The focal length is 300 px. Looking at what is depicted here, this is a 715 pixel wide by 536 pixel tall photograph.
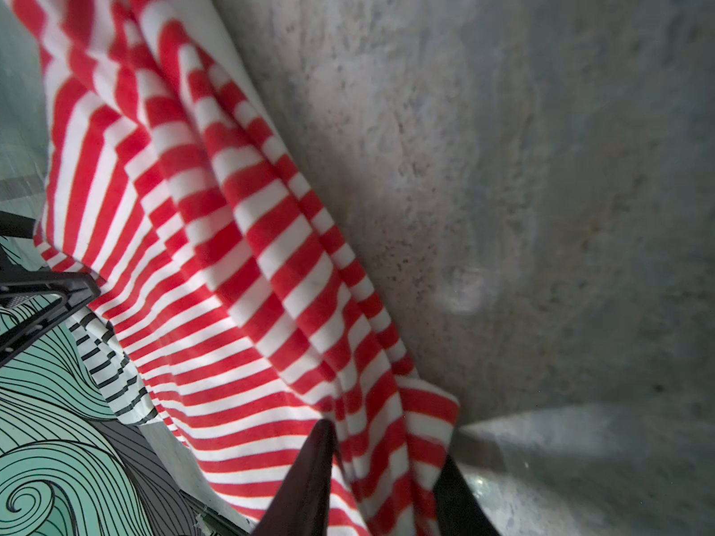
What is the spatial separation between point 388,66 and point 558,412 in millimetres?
77

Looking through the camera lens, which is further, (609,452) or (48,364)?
(48,364)

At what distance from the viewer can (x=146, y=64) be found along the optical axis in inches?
2.93

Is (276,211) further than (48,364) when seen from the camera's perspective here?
No

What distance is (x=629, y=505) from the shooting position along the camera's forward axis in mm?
64

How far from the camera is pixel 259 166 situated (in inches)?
2.98

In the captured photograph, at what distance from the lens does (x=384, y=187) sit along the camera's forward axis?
0.07 meters

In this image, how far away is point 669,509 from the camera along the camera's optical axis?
6.0cm

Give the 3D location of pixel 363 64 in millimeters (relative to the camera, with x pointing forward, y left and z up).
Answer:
(60, -1, 38)

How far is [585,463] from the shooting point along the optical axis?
6.6 centimetres

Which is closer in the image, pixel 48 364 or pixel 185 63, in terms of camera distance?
pixel 185 63

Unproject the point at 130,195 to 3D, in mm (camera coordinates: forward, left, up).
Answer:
(116, 86, 26)

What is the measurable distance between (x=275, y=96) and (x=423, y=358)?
0.07m

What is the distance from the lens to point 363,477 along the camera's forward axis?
0.08 metres

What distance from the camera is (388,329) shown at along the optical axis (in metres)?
0.08

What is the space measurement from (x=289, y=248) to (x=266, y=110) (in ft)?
0.11

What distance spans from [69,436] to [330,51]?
89.7 centimetres
